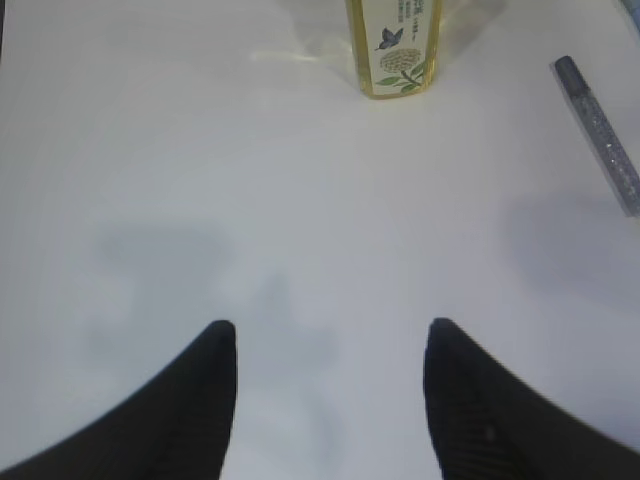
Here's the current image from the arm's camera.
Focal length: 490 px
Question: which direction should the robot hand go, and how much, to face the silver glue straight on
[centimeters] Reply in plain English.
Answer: Along its own axes, the gripper should go toward the silver glue by 19.4 cm to the right and 0.5 cm up.

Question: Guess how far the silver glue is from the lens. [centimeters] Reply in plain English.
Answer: In camera coordinates, the silver glue has a depth of 35.3 cm.

